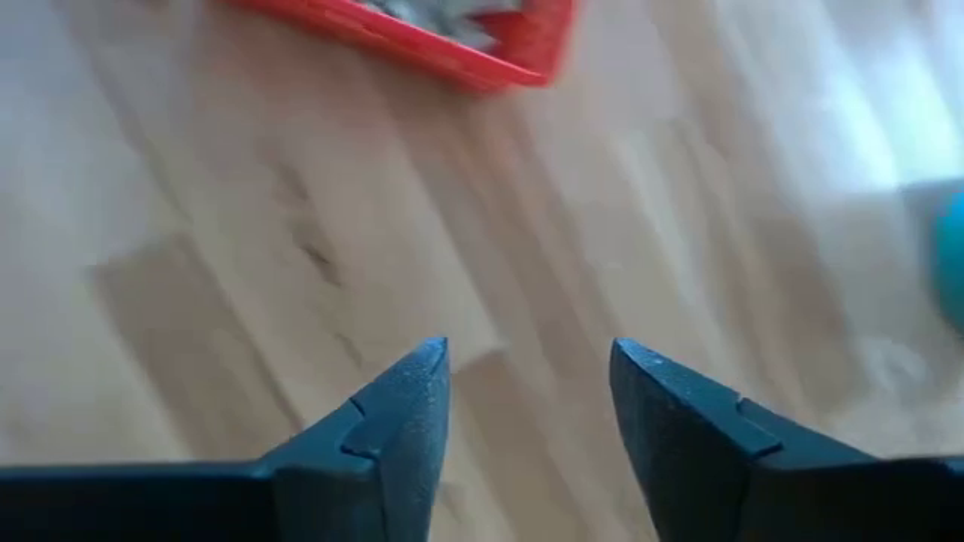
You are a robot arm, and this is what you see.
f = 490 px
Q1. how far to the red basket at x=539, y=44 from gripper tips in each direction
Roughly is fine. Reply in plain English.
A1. The move is 7 millimetres right, 71 millimetres up and 100 millimetres forward.

